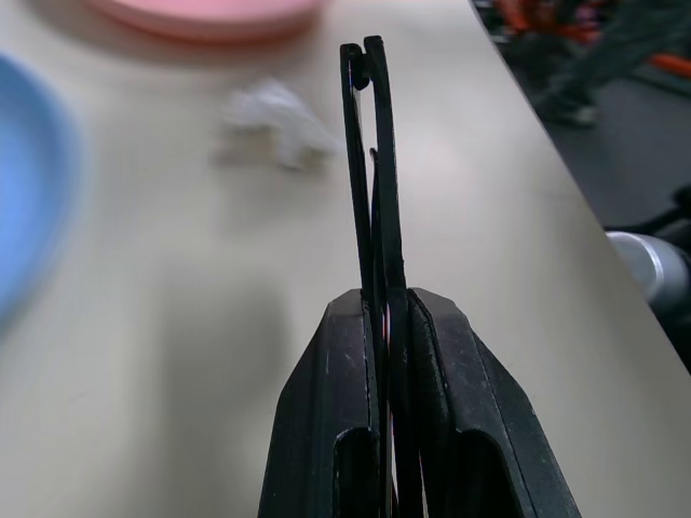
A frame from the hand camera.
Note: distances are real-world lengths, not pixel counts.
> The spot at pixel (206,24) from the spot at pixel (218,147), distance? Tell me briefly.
About 8.0 cm apart.
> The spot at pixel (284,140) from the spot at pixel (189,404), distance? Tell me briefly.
About 12.9 cm apart.
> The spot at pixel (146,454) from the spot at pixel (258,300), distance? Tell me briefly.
About 6.7 cm apart.
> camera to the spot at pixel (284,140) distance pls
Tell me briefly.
I'd estimate 21.2 cm.
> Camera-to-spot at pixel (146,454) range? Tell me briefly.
Around 13.9 cm.
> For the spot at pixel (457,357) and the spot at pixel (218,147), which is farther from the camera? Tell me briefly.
the spot at pixel (218,147)
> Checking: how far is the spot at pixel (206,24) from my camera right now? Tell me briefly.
It's roughly 23.6 cm from the lens.
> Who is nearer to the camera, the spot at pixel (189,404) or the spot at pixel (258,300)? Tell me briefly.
The spot at pixel (189,404).
